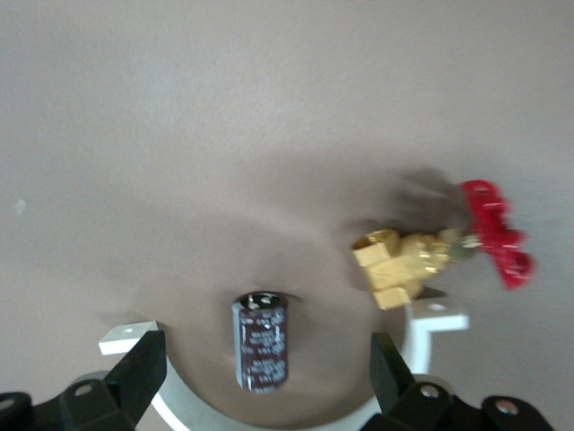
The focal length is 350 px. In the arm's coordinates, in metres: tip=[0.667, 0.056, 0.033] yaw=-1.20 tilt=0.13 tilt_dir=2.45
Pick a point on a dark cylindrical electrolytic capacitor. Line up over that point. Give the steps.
Dark cylindrical electrolytic capacitor: at (260, 312)
Going straight down, the gripper lands at: (272, 337)
Error right in the picture ≈ -0.007 m
Error up in the picture ≈ 0.013 m
Picture right, in the arm's axes = (cos(yaw), sin(yaw)) = (cos(-1.20), sin(-1.20)) = (0.362, -0.932)
Picture up, in the arm's axes = (-sin(yaw), cos(yaw)) = (0.932, 0.362)
Move = error right × picture right + error up × picture up = -0.007 × (0.362, -0.932) + 0.013 × (0.932, 0.362) = (0.010, 0.011) m
New position = tip + move = (0.667, 0.056) + (0.010, 0.011) = (0.677, 0.067) m
Distance to move = √(0.010² + 0.011²) = 0.015 m
Lined up already (within 0.02 m)? 0.015 < 0.02, so yes
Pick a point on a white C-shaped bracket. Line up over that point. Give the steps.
White C-shaped bracket: at (182, 409)
Going straight down, the gripper lands at: (272, 337)
Error right in the picture ≈ -0.059 m
Error up in the picture ≈ -0.054 m
Picture right, in the arm's axes = (cos(yaw), sin(yaw)) = (cos(-1.20), sin(-1.20)) = (0.362, -0.932)
Picture up, in the arm's axes = (-sin(yaw), cos(yaw)) = (0.932, 0.362)
Move = error right × picture right + error up × picture up = -0.059 × (0.362, -0.932) + (-0.054) × (0.932, 0.362) = (-0.072, 0.035) m
New position = tip + move = (0.667, 0.056) + (-0.072, 0.035) = (0.595, 0.091) m
Distance to move = √((-0.072)² + 0.035²) = 0.080 m
Lined up already (within 0.02 m)? 0.080 ≥ 0.02, so no
